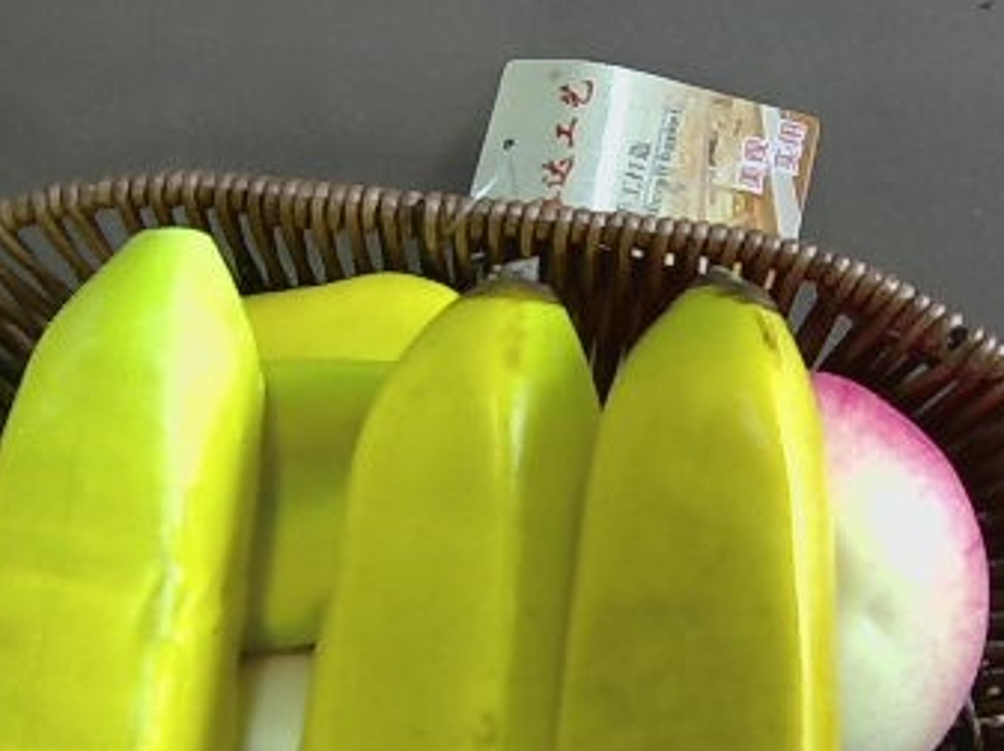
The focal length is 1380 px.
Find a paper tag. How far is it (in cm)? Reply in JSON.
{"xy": [582, 135], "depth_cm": 29.9}
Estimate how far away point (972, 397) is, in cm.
26.1
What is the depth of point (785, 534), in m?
0.184
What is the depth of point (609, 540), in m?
0.189
